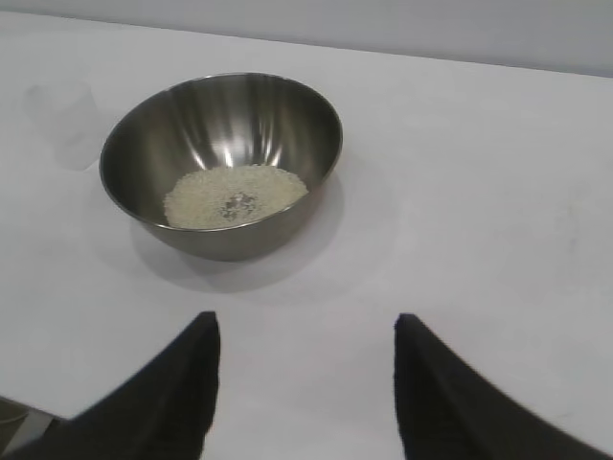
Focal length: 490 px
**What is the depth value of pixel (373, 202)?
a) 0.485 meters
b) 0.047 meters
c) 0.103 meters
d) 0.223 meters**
a) 0.485 meters

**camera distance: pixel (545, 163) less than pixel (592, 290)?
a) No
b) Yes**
a) No

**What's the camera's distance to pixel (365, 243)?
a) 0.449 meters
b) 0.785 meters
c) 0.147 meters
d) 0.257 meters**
a) 0.449 meters

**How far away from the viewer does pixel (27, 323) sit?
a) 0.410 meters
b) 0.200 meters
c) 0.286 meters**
a) 0.410 meters

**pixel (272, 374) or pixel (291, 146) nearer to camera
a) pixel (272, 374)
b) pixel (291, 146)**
a) pixel (272, 374)

